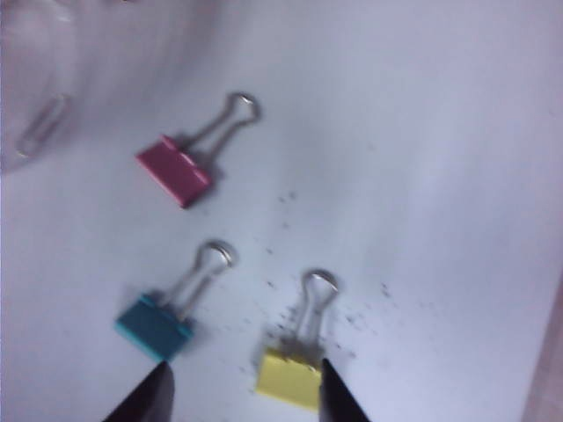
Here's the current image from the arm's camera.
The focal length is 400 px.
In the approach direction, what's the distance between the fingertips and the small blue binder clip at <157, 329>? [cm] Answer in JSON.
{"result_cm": 4.2}
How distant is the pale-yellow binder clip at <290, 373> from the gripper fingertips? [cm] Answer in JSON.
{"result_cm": 5.9}
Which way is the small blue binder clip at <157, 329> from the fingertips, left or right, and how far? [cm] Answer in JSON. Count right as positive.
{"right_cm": -4.1}
